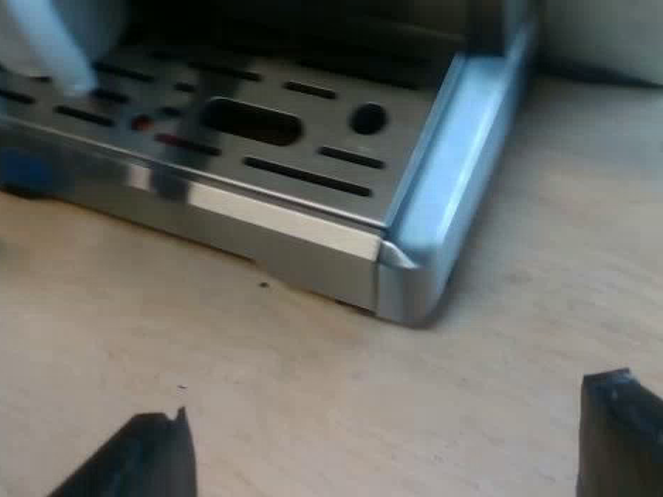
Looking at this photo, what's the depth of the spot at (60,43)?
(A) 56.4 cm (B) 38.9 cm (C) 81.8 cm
B
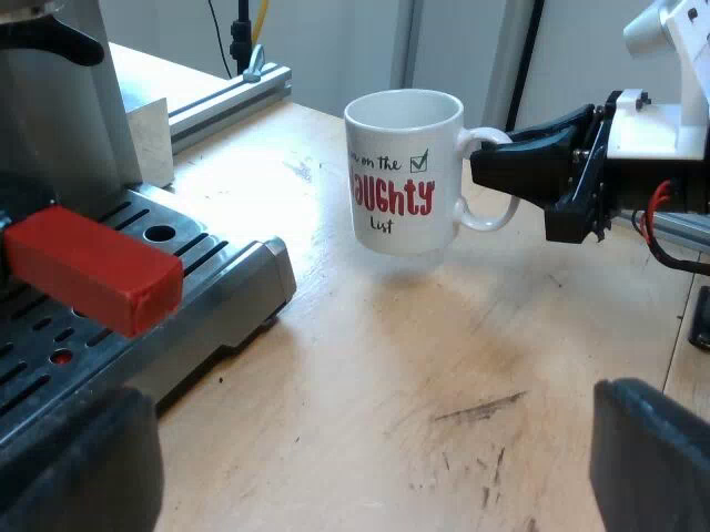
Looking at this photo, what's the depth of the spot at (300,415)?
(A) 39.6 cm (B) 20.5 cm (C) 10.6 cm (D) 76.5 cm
A
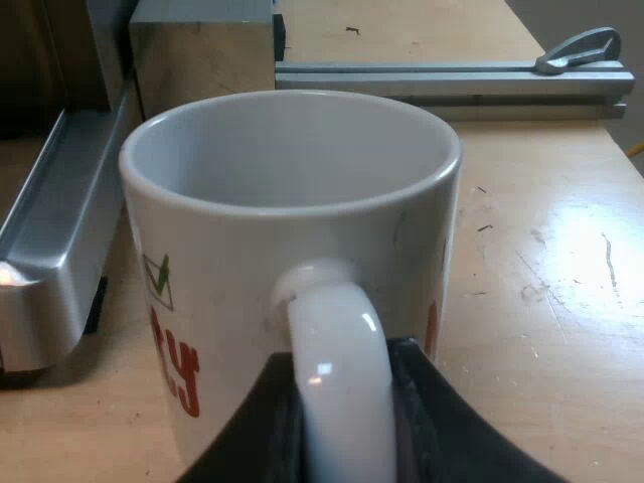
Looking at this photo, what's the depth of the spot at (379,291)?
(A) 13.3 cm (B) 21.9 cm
A
